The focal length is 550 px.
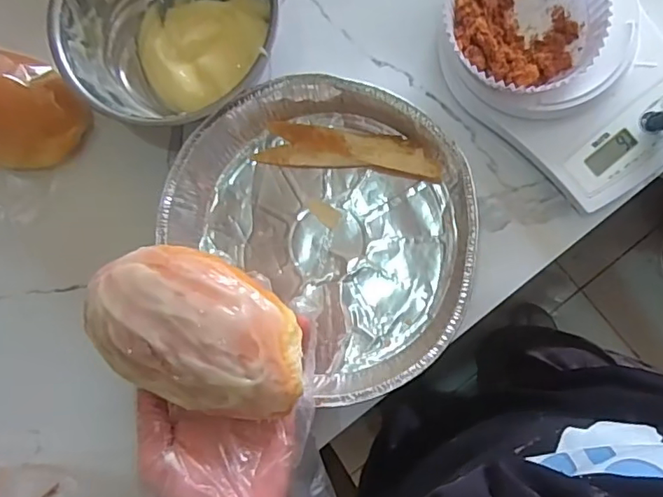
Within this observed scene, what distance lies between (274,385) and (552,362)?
33.3 centimetres

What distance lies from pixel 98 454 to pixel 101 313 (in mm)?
193

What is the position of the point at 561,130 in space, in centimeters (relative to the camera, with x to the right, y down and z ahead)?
(16.3, -8.4, 37.6)

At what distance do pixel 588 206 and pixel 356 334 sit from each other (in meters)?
0.189

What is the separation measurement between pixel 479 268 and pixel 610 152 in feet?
0.401

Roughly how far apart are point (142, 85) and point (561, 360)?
449 mm

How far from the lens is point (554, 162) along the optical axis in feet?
1.217

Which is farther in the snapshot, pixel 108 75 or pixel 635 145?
pixel 108 75

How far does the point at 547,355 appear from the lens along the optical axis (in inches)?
22.06

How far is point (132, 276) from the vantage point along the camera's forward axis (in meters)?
0.337

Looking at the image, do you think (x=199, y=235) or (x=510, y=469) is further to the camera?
(x=199, y=235)

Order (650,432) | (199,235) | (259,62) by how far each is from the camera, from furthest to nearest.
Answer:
(199,235) → (259,62) → (650,432)

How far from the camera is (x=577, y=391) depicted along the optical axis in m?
0.398

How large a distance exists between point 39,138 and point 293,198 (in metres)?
0.199

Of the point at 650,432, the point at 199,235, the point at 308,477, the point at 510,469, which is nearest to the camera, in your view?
the point at 510,469

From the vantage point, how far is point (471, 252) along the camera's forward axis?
0.357 m

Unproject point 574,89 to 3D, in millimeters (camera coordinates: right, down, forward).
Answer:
(163, -107, 356)

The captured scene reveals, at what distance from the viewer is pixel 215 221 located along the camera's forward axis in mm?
438

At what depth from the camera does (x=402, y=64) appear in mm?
424

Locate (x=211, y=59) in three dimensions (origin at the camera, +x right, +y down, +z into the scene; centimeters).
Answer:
(-8.7, -14.0, 42.9)

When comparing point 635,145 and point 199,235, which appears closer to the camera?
point 635,145

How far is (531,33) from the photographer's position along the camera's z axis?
0.364 m

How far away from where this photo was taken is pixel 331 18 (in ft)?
1.437
